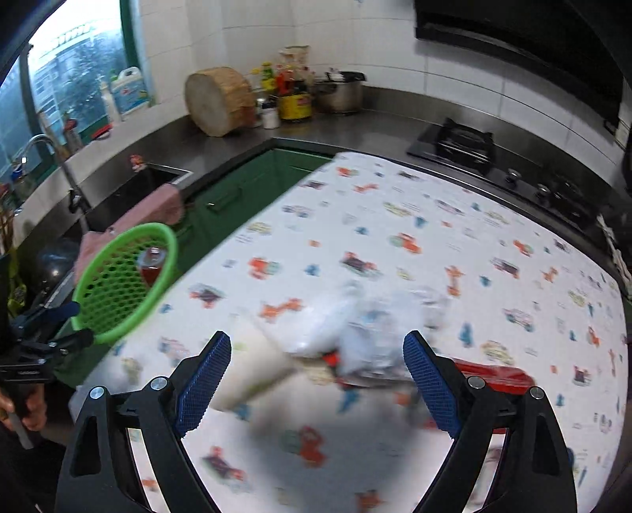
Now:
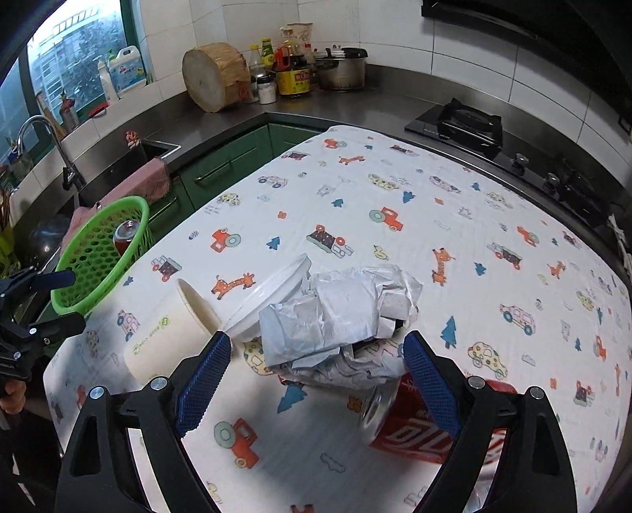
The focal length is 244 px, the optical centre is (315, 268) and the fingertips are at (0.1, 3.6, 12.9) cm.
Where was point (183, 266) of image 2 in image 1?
[226, 294]
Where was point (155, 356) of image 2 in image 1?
[229, 380]
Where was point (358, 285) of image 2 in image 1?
[409, 304]
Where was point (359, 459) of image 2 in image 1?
[410, 444]
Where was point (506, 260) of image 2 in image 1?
[506, 271]
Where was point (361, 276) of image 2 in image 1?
[410, 297]
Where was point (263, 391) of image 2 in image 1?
[322, 398]
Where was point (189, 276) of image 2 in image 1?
[235, 303]
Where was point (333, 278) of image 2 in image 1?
[390, 300]
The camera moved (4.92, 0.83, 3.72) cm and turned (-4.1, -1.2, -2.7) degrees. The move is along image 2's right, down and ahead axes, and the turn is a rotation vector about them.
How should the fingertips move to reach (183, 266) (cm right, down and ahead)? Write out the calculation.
Same point in image 1: (226, 294)
Lens distortion: too large to triangulate
Depth by eye ≈ 26.5 cm
Right of the camera ≈ -16.0 cm
Down from the camera ≈ -0.3 cm
Offset = (right, down, depth) - fingertips = (-16.0, -0.3, 26.5) - (0.1, 3.6, 12.9) = (-16.1, -3.9, 13.6) cm
Between the fingers? no
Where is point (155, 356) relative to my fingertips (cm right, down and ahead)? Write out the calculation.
Same point in image 1: (229, 380)
Lens distortion: too large to triangulate
Depth by eye ≈ 14.6 cm
Right of the camera ≈ -12.1 cm
Down from the camera ≈ 6.6 cm
Offset = (right, down, depth) - fingertips = (-12.1, 6.6, 14.6) - (0.1, 3.6, 12.9) = (-12.2, 3.0, 1.7) cm
Between the fingers? no
